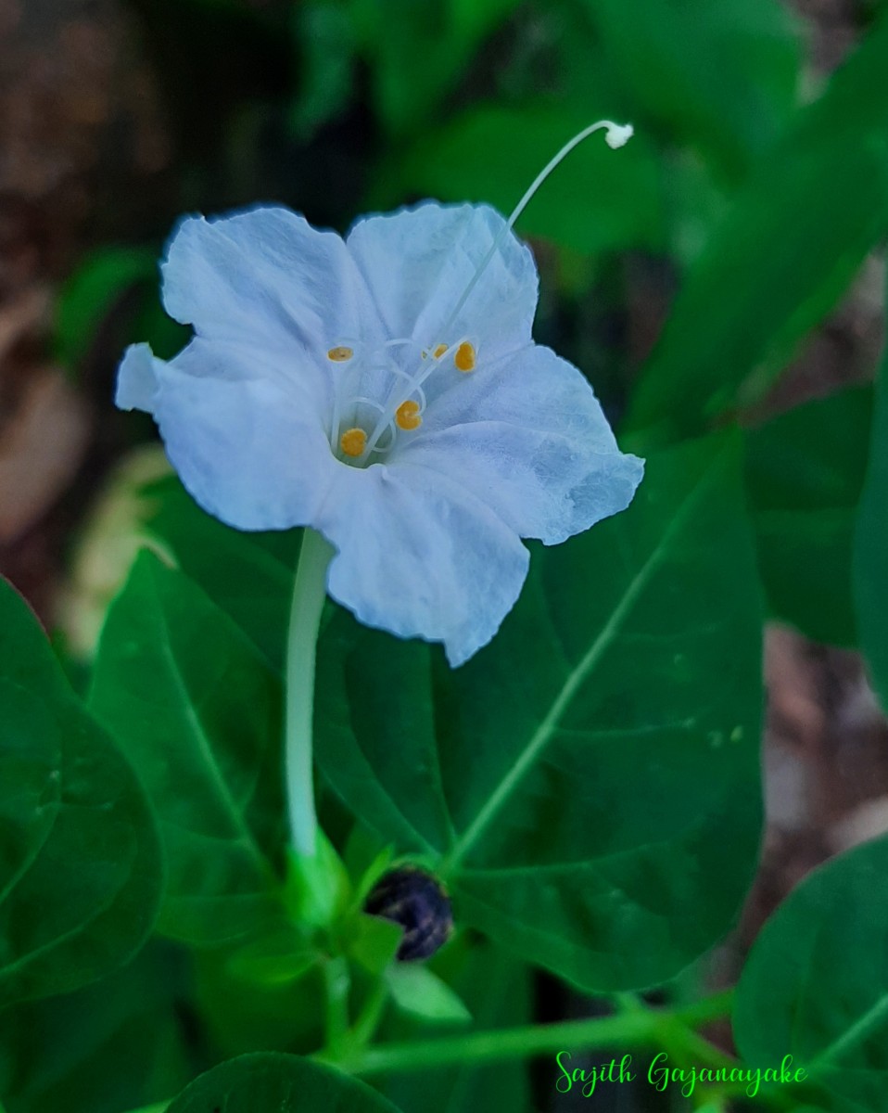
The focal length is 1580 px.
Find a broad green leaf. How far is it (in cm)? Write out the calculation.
Location: (578, 736)
Opposite edges: (472, 924), (734, 443)
Apparent size = sqrt((734 - 472)**2 + (924 - 443)**2) = 548 px
Physical size ~ 4.3 cm
Depth = focal length * physical size / apparent size = 1580 * 4.3 / 548 = 12.4 cm
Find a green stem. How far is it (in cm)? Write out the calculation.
Location: (539, 1041)
Opposite edges: (338, 1064), (722, 1014)
Apparent size = sqrt((722 - 338)**2 + (1064 - 1014)**2) = 387 px
Physical size ~ 3.2 cm
Depth = focal length * physical size / apparent size = 1580 * 3.2 / 387 = 13.1 cm
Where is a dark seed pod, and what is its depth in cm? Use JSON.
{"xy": [412, 911], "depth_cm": 11.9}
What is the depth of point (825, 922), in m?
0.13
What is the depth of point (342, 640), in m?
0.12
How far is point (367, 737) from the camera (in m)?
0.12
